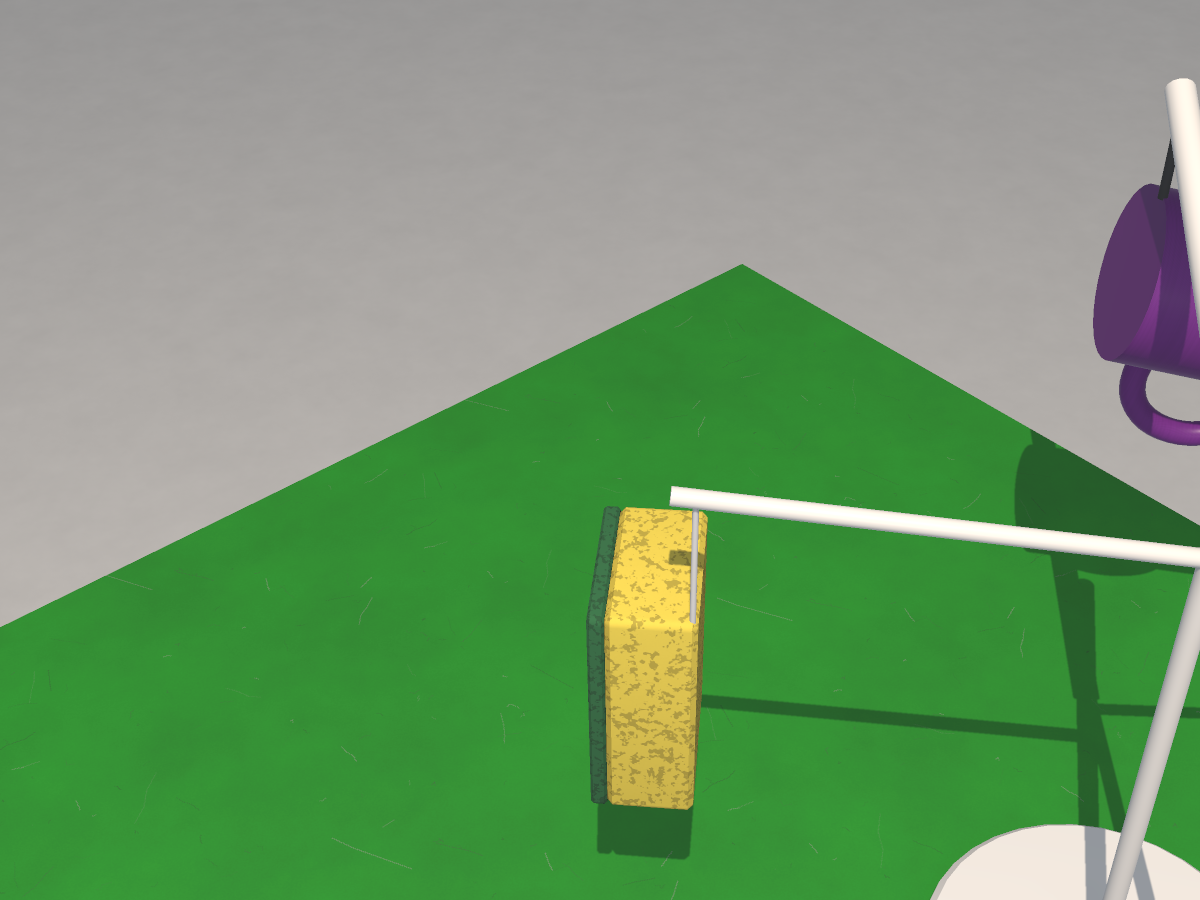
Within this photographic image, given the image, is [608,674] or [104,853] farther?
[104,853]

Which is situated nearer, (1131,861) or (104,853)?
(1131,861)

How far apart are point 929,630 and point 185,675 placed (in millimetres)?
360

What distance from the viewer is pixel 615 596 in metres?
0.562

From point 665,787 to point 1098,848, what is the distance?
0.679ft

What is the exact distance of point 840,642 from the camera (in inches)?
31.60

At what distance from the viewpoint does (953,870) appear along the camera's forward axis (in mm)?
680

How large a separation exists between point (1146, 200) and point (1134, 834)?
231 millimetres

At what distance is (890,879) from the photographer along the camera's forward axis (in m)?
0.693

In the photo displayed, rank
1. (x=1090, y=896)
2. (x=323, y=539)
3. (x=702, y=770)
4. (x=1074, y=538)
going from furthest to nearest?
(x=323, y=539) > (x=702, y=770) > (x=1090, y=896) > (x=1074, y=538)

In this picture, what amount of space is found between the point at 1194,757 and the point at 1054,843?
98 mm

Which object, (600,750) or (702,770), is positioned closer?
(600,750)

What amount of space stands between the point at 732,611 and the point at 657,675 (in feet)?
0.851

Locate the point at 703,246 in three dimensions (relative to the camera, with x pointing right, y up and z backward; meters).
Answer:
(0.156, 0.307, -2.502)

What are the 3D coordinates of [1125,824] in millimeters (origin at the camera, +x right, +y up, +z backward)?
(189, -135, -596)

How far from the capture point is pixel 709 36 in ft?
10.123

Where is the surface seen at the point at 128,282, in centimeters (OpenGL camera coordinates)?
(-69.7, 24.8, -244.7)

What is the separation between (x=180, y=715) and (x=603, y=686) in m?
0.284

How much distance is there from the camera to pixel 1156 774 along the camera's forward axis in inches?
22.58

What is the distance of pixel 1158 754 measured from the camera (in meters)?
0.567

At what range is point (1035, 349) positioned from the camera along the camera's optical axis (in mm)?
2277

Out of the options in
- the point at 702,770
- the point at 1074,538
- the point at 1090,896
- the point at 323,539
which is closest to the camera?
the point at 1074,538

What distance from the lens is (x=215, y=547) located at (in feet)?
2.835
